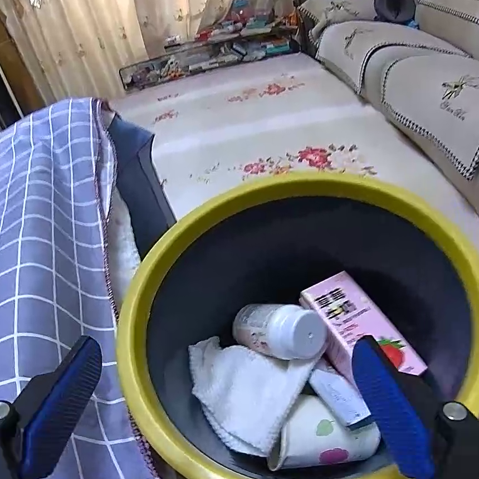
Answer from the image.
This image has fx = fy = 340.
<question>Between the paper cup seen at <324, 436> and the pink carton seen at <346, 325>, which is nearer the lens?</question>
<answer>The paper cup.</answer>
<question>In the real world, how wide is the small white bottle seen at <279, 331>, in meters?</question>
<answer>~0.045 m.</answer>
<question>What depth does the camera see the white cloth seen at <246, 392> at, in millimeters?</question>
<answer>~251 mm.</answer>
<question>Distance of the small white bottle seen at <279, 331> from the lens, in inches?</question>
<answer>~10.2 in.</answer>
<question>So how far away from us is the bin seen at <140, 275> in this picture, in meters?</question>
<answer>~0.224 m.</answer>
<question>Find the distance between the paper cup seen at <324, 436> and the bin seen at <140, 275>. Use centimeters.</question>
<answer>~18.0 cm.</answer>
